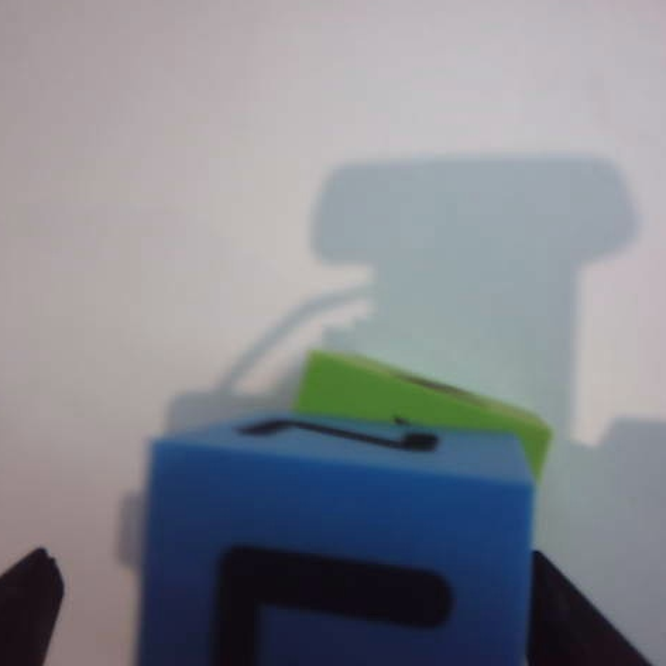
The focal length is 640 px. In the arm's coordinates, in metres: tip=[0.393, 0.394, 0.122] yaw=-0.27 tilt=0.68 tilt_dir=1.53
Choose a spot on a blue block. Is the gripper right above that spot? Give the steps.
Blue block: pixel (332, 555)
Where the gripper would land: (292, 575)
Offset right in the image ≈ 0.010 m
Offset up in the image ≈ 0.007 m
Image right, in the arm's axes = (cos(yaw), sin(yaw)) = (cos(-0.27), sin(-0.27)) = (0.964, -0.267)
Image up, in the arm's axes = (-sin(yaw), cos(yaw)) = (0.267, 0.964)
Move = offset right × image right + offset up × image up = 0.010 × (0.964, -0.267) + 0.007 × (0.267, 0.964) = (0.012, 0.004) m
Goal = tip + move = (0.393, 0.394) + (0.012, 0.004) = (0.405, 0.398) m
Distance to move = √(0.012² + 0.004²) = 0.013 m
Lined up (within 0.02 m)? 0.013 < 0.02, so yes
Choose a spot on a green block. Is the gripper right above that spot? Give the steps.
Green block: pixel (429, 404)
Where the gripper would land: (292, 575)
Offset right in the image ≈ 0.018 m
Offset up in the image ≈ 0.026 m
Image right, in the arm's axes = (cos(yaw), sin(yaw)) = (cos(-0.27), sin(-0.27)) = (0.964, -0.267)
Image up, in the arm's axes = (-sin(yaw), cos(yaw)) = (0.267, 0.964)
Move = offset right × image right + offset up × image up = 0.018 × (0.964, -0.267) + 0.026 × (0.267, 0.964) = (0.024, 0.020) m
Goal = tip + move = (0.393, 0.394) + (0.024, 0.020) = (0.417, 0.414) m
Distance to move = √(0.024² + 0.020²) = 0.031 m
Lined up (within 0.02 m)? 0.031 ≥ 0.02, so no
